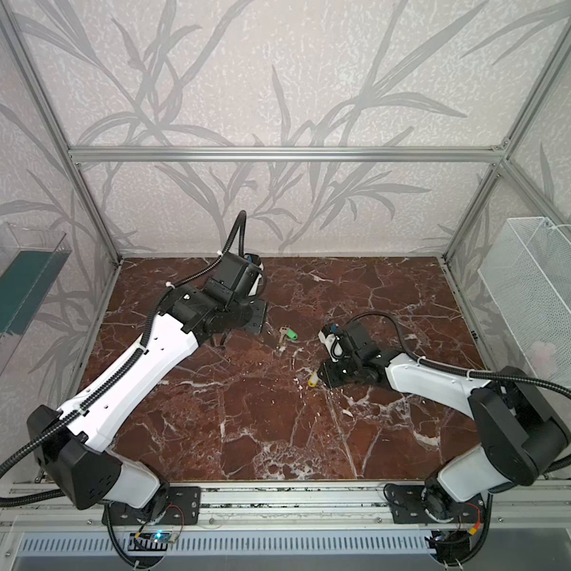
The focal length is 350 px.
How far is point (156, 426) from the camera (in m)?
0.867
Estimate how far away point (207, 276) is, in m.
0.563
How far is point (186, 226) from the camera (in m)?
1.184
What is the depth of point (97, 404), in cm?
42.2
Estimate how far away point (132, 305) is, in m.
1.104
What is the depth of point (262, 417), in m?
0.885
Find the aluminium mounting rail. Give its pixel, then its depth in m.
(175, 503), 0.760 m
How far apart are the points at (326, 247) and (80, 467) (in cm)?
103.2
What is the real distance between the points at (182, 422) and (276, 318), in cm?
39.7
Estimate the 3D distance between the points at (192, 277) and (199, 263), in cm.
67.2
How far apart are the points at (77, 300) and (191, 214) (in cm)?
43.7
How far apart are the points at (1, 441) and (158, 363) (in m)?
0.570
